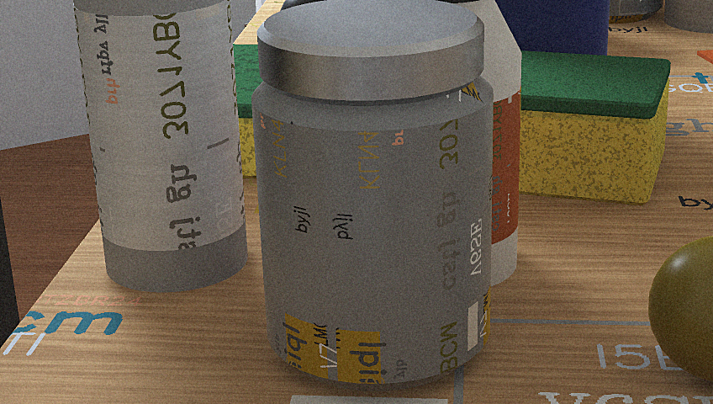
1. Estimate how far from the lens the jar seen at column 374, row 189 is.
approximately 11.6 inches
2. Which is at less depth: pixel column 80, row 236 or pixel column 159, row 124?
pixel column 159, row 124
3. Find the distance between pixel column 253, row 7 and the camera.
approximately 140.6 inches
